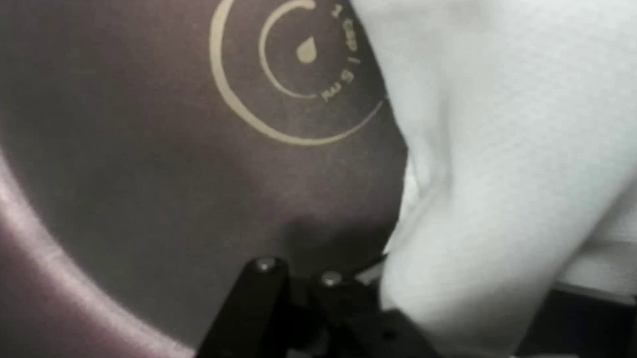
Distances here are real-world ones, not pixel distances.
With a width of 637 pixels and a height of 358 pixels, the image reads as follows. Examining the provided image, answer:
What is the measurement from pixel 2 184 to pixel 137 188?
0.049m

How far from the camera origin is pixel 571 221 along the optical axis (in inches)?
3.93

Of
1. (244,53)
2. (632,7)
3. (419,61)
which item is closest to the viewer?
(632,7)

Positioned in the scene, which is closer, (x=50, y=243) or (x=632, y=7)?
(x=632, y=7)

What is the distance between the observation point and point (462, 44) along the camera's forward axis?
0.110m

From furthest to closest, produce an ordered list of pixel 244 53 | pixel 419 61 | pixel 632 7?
pixel 244 53 → pixel 419 61 → pixel 632 7

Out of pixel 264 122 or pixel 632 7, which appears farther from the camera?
pixel 264 122

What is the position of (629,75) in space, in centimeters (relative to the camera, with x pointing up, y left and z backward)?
(2.0, -5.9, -8.9)

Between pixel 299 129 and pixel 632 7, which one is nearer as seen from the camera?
pixel 632 7

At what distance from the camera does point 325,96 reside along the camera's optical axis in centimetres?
15.9

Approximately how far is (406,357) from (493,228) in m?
0.035

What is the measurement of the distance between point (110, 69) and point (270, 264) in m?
0.090

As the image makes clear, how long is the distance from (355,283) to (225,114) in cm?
7.7

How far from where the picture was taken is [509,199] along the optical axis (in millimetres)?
101

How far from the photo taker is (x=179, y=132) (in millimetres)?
169

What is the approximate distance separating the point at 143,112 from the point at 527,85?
0.126m

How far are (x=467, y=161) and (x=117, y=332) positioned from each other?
5.65 inches

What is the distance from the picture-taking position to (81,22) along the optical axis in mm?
166

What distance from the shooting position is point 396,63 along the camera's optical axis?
132mm

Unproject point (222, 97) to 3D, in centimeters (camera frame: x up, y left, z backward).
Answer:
(2.7, 3.2, -16.4)

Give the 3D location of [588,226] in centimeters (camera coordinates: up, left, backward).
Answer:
(-1.0, -5.9, -10.2)

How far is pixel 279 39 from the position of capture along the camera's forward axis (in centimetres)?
15.7

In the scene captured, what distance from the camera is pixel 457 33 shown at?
111mm
